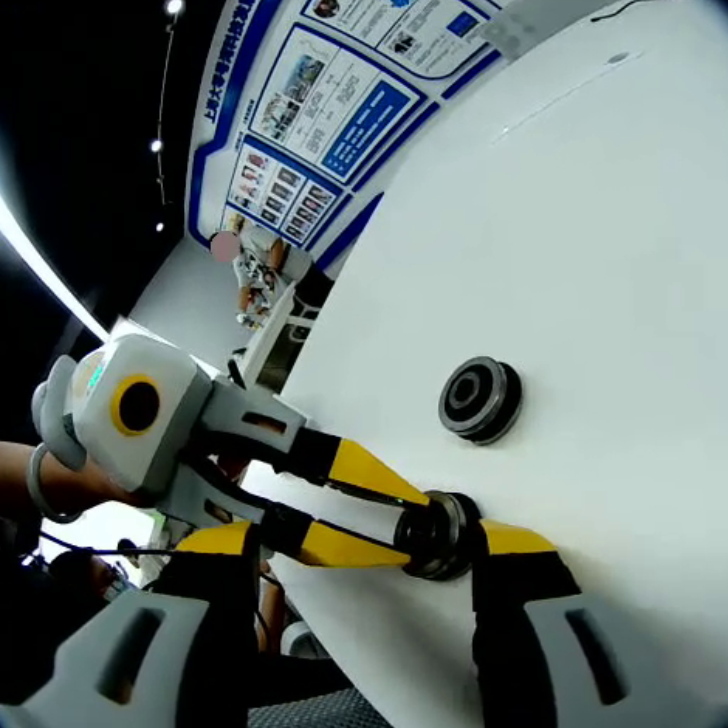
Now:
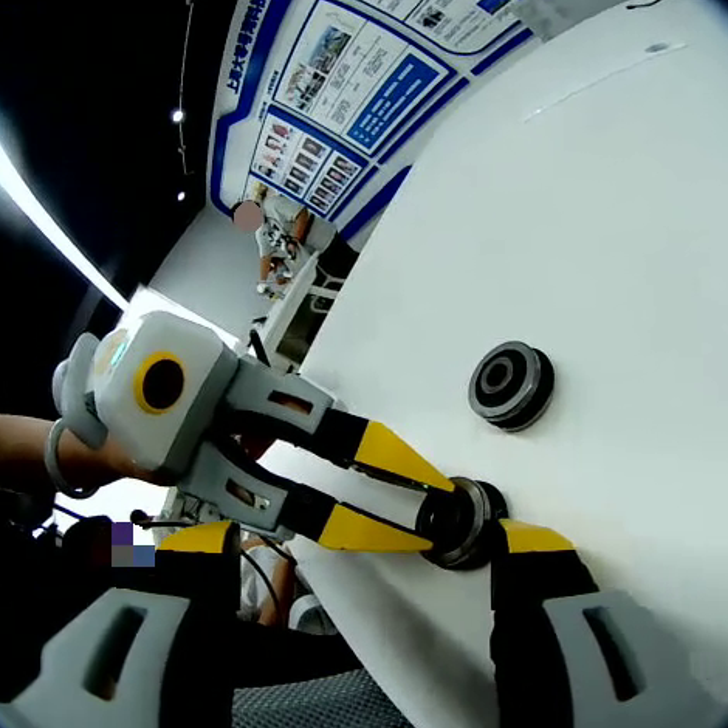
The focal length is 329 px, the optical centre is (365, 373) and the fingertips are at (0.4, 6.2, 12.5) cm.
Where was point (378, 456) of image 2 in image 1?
[352, 472]
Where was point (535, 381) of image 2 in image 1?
[501, 393]
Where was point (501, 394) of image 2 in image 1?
[469, 408]
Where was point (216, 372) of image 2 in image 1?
[190, 394]
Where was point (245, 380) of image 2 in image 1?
[219, 401]
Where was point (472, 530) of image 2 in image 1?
[449, 541]
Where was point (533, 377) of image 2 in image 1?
[499, 389]
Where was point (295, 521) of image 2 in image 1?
[273, 539]
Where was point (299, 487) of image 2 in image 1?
[276, 505]
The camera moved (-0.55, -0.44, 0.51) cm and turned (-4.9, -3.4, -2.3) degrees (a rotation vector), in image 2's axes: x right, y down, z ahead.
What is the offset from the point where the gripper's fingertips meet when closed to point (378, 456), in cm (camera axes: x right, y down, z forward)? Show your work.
Match in image 1: (352, 472)
Lens distortion: too large to triangulate
Depth by eye ≈ 14.1 cm
Right of the camera = (x - centre x) * depth / focal length = (378 - 365) * 14.1 / 329 = 0.6 cm
Down from the camera = (y - centre y) * depth / focal length = (456 - 373) * 14.1 / 329 = 3.6 cm
From the fingertips = (right, down, depth) - fingertips = (0.6, 3.6, 14.1) - (0.4, 6.2, 12.5) = (0.2, -2.6, 1.6) cm
Between the fingers? no
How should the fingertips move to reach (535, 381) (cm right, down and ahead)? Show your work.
Match in image 1: (501, 393)
Lens distortion: too large to triangulate
Depth by eye ≈ 13.2 cm
Right of the camera ≈ 7.5 cm
Down from the camera ≈ 0.4 cm
From the fingertips = (right, down, depth) - fingertips = (7.5, 0.4, 13.2) - (0.4, 6.2, 12.5) = (7.1, -5.8, 0.7) cm
Between the fingers? no
